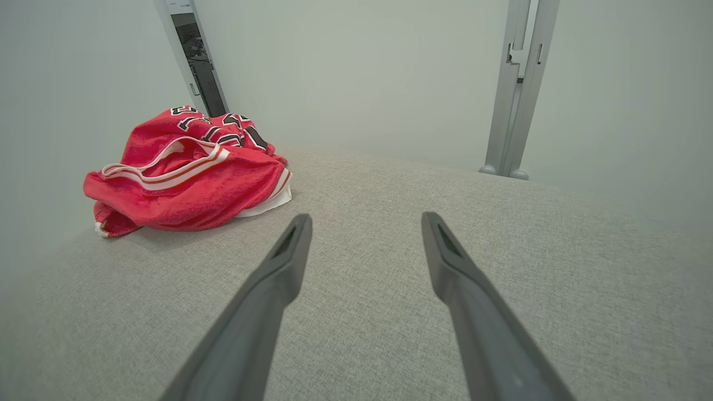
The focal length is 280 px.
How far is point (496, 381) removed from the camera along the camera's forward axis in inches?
2.20

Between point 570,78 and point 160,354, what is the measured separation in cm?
71.0

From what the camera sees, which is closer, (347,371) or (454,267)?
(454,267)

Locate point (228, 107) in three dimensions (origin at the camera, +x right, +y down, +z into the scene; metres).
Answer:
(-0.496, -0.359, 1.072)

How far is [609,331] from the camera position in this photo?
0.17 metres

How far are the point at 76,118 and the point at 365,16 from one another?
719 millimetres

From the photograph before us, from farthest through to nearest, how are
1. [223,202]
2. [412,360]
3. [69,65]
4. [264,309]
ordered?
1. [69,65]
2. [223,202]
3. [412,360]
4. [264,309]

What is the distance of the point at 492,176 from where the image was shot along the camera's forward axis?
14.88 inches

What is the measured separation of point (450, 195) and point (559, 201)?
0.12 m

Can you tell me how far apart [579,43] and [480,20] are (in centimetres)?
17.6

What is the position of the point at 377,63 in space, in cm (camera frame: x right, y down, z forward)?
(5.6, -33.4, 67.4)

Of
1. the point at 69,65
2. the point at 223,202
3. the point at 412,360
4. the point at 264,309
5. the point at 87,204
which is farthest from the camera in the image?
the point at 87,204

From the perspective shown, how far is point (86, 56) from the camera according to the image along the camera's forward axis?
1.967ft

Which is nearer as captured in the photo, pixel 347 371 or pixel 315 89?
pixel 347 371

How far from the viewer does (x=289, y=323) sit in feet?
0.69

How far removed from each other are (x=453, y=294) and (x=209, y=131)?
37.8 centimetres

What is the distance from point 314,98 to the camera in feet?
2.73

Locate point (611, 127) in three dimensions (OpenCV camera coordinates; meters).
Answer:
(0.479, -0.133, 0.497)

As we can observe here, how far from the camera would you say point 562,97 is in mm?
517

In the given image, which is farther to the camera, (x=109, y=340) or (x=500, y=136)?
(x=500, y=136)

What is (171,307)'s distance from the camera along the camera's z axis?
240 mm

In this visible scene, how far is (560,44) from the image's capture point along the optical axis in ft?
1.58

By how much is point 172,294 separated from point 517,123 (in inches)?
26.06
